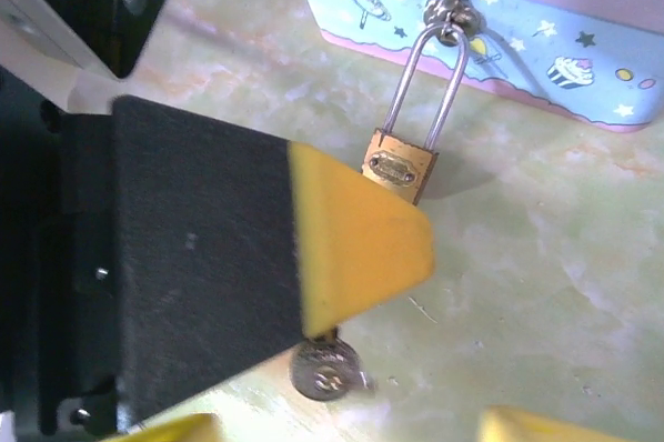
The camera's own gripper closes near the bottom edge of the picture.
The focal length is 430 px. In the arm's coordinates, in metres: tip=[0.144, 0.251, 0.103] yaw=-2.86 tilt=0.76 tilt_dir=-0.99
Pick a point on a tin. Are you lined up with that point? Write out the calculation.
Tin: pixel (562, 50)
Spot straight below the gripper: (411, 410)
Gap right in the image ~ 0.070 m
Gap up in the image ~ 0.127 m
Image right, in the arm's axes = (cos(yaw), sin(yaw)) = (cos(-2.86), sin(-2.86)) = (-0.961, -0.278)
Image up, in the arm's axes = (-sin(yaw), cos(yaw)) = (0.278, -0.961)
Move = gap right * image right + gap up * image up = 0.070 * (-0.961, -0.278) + 0.127 * (0.278, -0.961) = (-0.032, -0.142) m
New position = tip + move = (0.144, 0.251) + (-0.032, -0.142) = (0.112, 0.109) m
Distance to move = sqrt((-0.032)**2 + (-0.142)**2) = 0.146 m
Lined up (within 0.02 m)? 0.146 >= 0.02, so no
